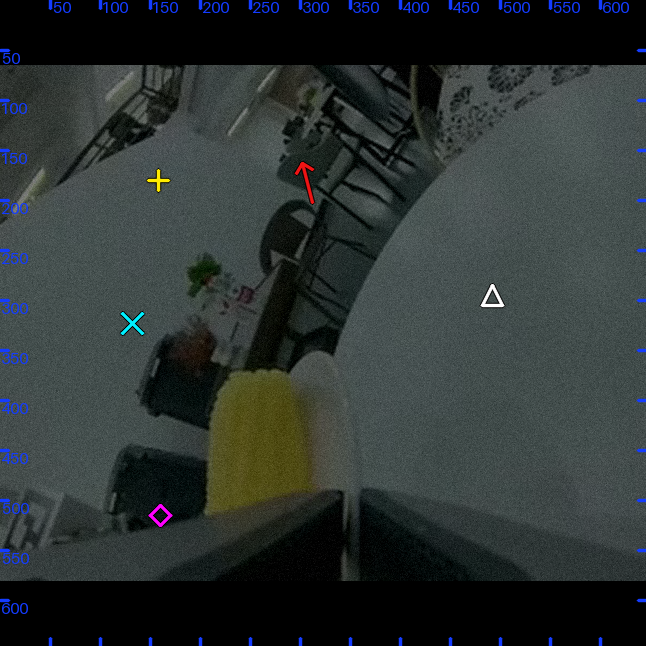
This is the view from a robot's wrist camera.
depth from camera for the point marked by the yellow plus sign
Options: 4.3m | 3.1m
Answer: 3.1m
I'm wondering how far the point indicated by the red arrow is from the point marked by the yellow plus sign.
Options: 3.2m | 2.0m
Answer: 2.0m
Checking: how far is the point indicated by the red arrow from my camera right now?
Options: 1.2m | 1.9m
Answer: 1.9m
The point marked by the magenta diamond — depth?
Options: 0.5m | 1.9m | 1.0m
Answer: 1.9m
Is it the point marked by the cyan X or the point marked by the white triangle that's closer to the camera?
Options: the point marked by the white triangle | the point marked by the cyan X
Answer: the point marked by the white triangle
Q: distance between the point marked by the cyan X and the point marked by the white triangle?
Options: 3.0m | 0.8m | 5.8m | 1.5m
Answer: 3.0m
